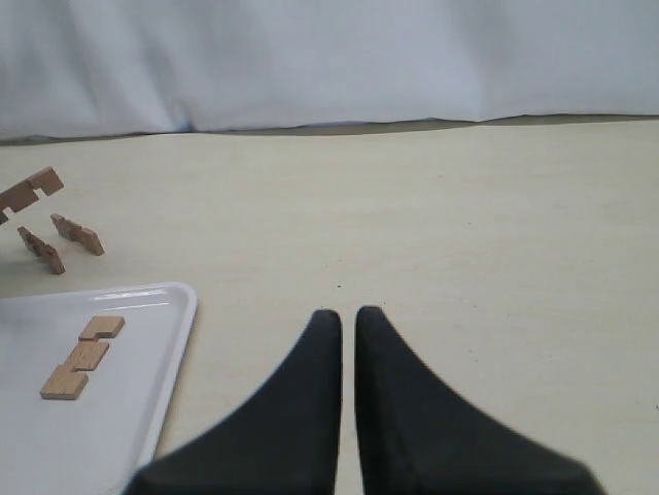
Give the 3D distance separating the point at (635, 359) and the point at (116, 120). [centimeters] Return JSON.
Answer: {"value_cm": 66.7}
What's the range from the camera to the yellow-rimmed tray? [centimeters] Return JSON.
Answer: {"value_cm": null}
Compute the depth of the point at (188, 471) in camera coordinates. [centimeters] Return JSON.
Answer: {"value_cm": 5.4}
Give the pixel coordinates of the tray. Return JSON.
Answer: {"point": [135, 414]}
